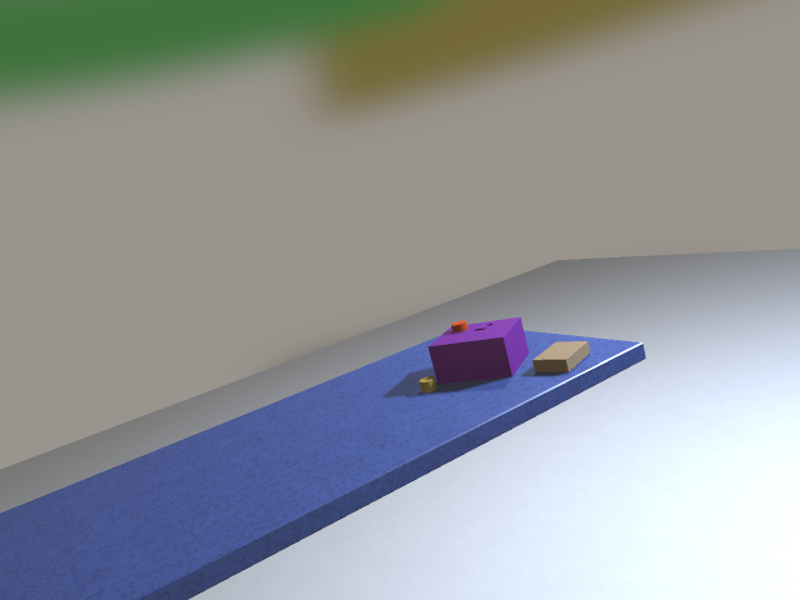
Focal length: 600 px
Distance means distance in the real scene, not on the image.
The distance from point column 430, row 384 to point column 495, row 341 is 133 millimeters.
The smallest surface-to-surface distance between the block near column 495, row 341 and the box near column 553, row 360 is 36 millimeters.
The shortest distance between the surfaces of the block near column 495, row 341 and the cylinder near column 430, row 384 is 15 millimeters.
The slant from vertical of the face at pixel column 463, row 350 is 0 degrees.
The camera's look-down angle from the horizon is 9 degrees.
